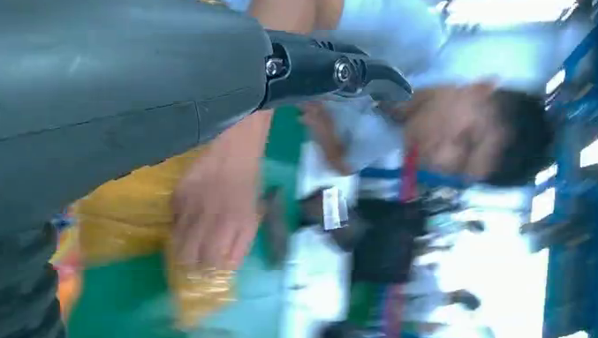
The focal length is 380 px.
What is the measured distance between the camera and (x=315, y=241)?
907 millimetres

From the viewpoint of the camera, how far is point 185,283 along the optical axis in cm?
41.5

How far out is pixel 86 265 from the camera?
0.35 meters

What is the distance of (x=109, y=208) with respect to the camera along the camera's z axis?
35.2 cm

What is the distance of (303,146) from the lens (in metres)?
0.78
